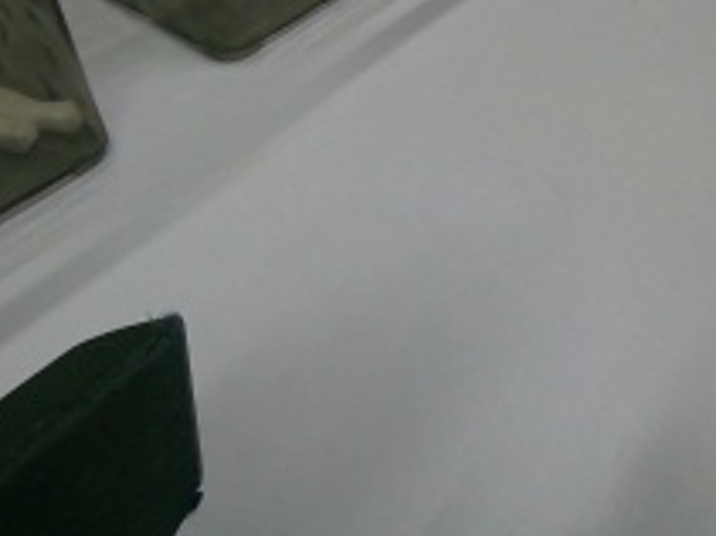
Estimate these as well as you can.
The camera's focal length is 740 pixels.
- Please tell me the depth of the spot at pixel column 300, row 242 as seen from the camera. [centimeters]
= 19.0
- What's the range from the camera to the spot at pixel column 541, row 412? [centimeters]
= 15.6
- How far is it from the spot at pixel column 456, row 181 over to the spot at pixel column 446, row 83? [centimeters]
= 4.2
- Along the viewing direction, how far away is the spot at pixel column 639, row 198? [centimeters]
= 19.4
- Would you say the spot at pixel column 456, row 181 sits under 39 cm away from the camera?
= Yes.
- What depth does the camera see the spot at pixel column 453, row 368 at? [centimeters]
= 16.4
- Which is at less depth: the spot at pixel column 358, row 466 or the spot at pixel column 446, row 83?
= spot at pixel column 358, row 466
